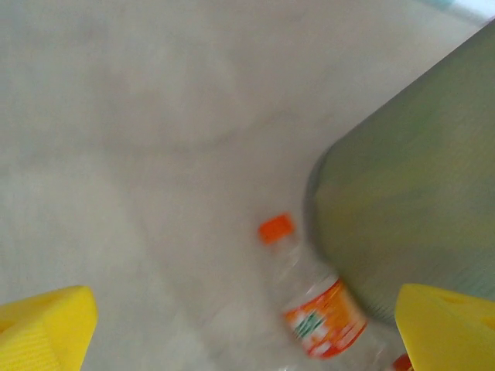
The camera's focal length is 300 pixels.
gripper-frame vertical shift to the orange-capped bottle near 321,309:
111 millimeters down
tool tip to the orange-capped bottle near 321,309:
158 millimeters
